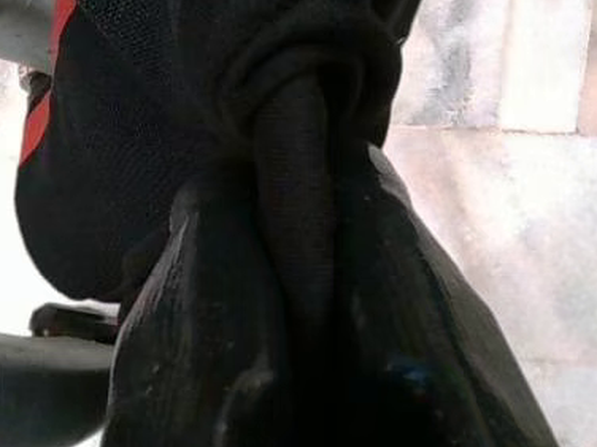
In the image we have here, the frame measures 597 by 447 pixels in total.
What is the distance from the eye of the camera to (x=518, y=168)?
0.86 metres

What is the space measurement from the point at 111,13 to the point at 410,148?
797 mm

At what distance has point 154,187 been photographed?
0.12 m

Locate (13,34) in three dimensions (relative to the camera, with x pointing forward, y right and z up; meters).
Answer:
(0.349, -0.162, 0.108)

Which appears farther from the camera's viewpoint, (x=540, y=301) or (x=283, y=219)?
(x=540, y=301)

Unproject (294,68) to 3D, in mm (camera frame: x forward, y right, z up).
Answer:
(68, 0, 17)

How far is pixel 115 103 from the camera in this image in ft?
0.37

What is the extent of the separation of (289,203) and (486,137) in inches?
33.34

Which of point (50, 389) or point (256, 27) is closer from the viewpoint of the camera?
point (256, 27)

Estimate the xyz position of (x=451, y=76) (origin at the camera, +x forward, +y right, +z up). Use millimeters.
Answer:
(881, 206, 199)

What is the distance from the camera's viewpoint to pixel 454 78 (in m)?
0.88

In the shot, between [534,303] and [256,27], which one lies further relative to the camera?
[534,303]

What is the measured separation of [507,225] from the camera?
849 mm

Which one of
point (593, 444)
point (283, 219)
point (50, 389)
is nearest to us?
point (283, 219)

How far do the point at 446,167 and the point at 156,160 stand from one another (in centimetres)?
78.1

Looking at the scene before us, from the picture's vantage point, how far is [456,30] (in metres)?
0.89

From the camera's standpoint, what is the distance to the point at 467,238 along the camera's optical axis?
2.773ft

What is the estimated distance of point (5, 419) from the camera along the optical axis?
31.6cm

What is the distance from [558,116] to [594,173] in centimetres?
8.9

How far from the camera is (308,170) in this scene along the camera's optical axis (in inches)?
2.65

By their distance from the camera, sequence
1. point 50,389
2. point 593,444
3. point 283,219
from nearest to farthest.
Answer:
point 283,219 < point 50,389 < point 593,444

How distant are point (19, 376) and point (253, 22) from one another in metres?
0.32

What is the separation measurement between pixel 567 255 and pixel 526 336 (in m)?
0.12
